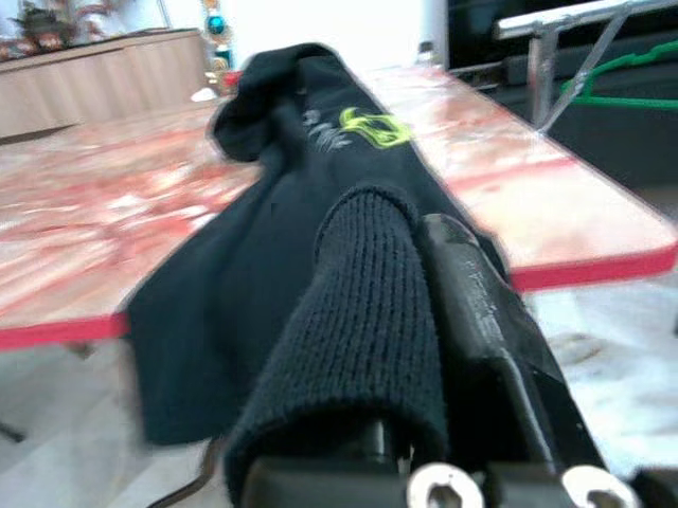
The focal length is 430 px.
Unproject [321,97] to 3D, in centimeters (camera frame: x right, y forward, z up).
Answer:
(-1.8, 39.5, 13.7)

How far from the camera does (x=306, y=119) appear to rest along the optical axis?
1.220ft

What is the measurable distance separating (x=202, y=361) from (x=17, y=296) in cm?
17.8

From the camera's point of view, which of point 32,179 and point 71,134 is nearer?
point 32,179

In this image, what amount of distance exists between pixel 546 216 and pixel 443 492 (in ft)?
0.880

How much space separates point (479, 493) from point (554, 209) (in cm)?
27.7

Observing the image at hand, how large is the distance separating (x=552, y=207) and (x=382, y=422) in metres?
0.276

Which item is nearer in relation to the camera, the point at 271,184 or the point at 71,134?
the point at 271,184

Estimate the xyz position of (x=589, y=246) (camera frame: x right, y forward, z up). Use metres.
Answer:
(0.146, 0.249, 0.000)

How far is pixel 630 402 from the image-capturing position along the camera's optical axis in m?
0.985

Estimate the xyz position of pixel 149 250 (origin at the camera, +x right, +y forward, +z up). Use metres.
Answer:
(-0.147, 0.326, -0.004)

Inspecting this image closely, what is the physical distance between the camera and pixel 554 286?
0.238 metres

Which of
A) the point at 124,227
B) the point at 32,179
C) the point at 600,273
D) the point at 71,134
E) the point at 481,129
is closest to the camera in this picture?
the point at 600,273

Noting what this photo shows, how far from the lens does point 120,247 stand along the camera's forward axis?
341mm

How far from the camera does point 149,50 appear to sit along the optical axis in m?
1.057

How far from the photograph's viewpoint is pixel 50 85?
1044 mm

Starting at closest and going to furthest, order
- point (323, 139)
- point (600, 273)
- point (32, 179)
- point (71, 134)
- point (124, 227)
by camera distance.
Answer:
point (600, 273), point (323, 139), point (124, 227), point (32, 179), point (71, 134)

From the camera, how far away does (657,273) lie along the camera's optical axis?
233 millimetres

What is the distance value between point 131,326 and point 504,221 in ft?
0.781

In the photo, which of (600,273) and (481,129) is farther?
(481,129)

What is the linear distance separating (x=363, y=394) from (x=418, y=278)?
2.0 cm

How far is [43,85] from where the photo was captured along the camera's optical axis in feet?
3.427

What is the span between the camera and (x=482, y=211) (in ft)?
0.999
